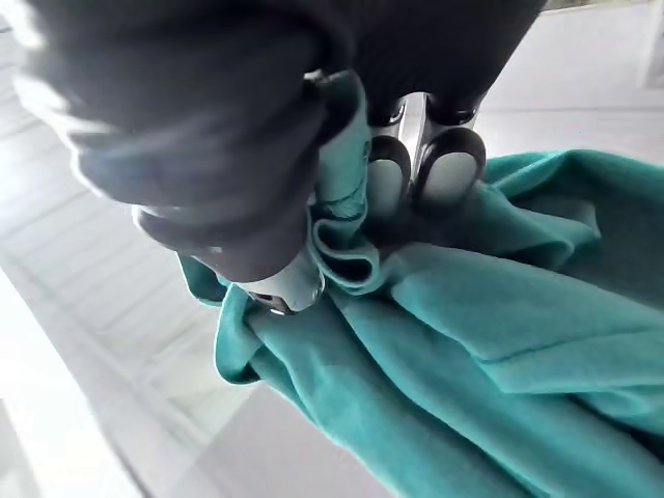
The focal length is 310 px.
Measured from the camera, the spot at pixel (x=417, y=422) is 8.5 centimeters away.
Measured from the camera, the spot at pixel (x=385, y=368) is 8.7 centimeters away.
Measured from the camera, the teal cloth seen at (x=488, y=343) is 7.3 centimeters away.
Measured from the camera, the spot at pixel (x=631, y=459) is 6.1 centimeters away.
